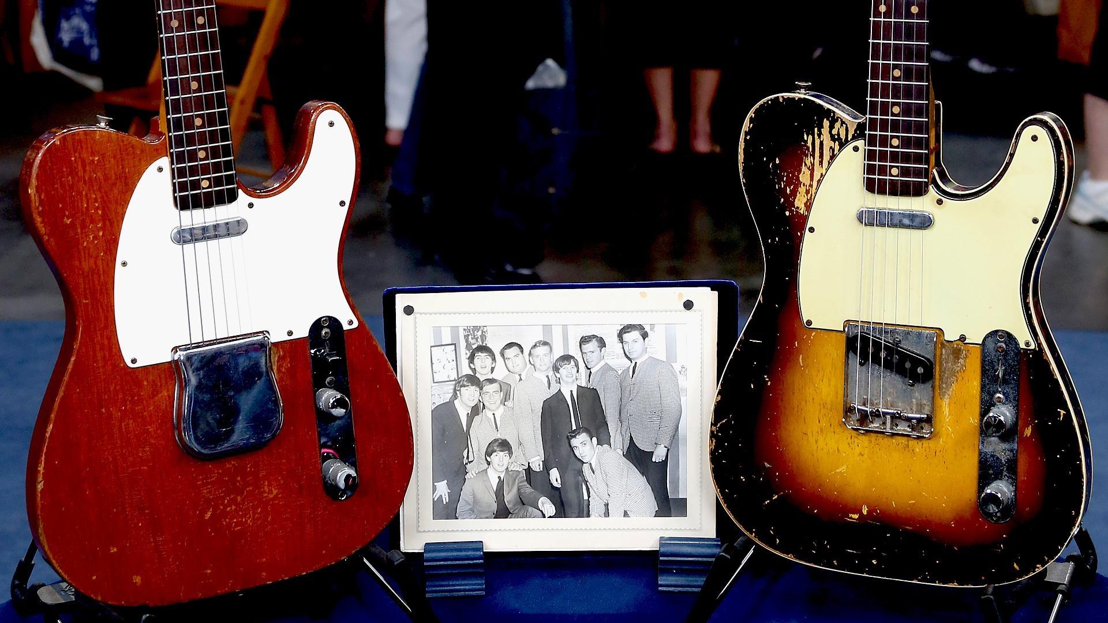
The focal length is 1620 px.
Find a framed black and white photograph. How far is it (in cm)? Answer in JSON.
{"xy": [558, 416], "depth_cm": 143.5}
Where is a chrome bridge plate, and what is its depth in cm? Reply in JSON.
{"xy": [226, 396], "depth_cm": 128.1}
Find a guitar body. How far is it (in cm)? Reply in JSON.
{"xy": [128, 399], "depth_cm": 125.3}
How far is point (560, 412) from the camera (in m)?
1.435
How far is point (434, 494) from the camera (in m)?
1.434
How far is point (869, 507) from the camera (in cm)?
132.5
